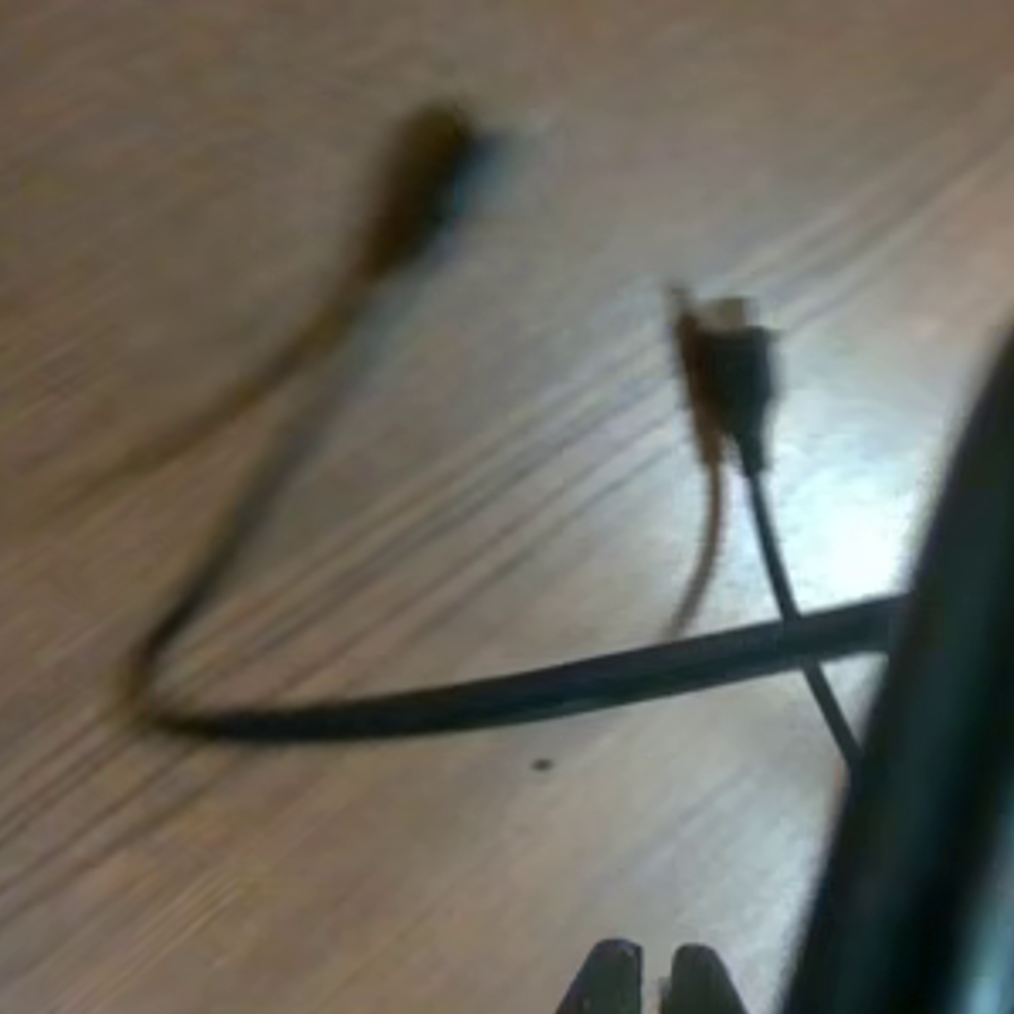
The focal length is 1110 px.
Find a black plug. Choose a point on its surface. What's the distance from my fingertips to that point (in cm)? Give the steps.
Where the fingertips would meet: pixel (662, 1002), depth ~ 9.5 cm
Black plug: pixel (727, 344), depth ~ 32.3 cm
Ahead = object depth - fingertip depth = 32.3 - 9.5 = 22.8 cm
Right of the fingertips ~ 1.7 cm
Down from the fingertips ~ -11.2 cm
Total distance = sqrt(ahead**2 + right**2 + down**2) = sqrt(22.8**2 + 1.7**2 + (-11.2)**2) = 25.5 cm
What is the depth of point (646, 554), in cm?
32.5
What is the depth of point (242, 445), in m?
0.26
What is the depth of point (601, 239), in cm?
29.5
